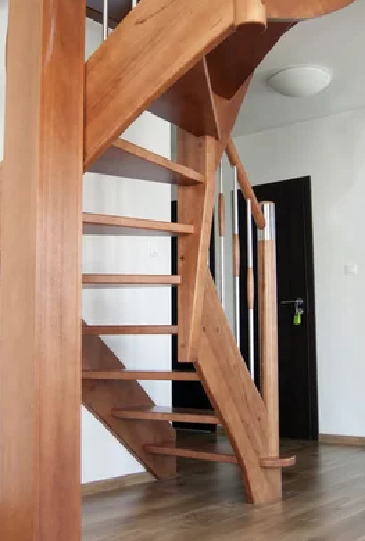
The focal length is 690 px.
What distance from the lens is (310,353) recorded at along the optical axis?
18.1 ft

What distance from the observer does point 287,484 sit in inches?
147

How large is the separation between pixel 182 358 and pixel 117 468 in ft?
3.94

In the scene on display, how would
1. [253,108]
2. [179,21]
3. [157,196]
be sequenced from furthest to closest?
1. [253,108]
2. [157,196]
3. [179,21]

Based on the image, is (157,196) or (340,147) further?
(340,147)

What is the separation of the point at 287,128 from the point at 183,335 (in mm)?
3507

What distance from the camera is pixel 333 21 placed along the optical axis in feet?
12.9

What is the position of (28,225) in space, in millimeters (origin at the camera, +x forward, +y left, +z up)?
(2167, 493, 144)

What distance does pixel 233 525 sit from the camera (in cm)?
289

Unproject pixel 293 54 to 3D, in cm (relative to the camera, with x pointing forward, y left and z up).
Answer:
(437, -71, 138)

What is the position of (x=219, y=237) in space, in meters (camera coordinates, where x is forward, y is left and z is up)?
(3.35, -0.18, 0.16)

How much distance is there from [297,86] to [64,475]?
133 inches

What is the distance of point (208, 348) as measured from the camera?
3.00 meters

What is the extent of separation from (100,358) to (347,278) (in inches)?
101

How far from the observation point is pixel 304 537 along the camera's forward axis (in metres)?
2.71

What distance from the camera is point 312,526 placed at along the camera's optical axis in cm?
288

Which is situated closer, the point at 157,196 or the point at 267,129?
the point at 157,196

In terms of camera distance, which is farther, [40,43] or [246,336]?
[246,336]

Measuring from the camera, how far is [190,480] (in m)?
3.87

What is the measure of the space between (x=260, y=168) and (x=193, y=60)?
12.8 feet

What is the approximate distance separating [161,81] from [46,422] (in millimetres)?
1122

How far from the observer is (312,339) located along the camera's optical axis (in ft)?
18.1

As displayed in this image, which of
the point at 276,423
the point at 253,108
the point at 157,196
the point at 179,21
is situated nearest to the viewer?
the point at 179,21
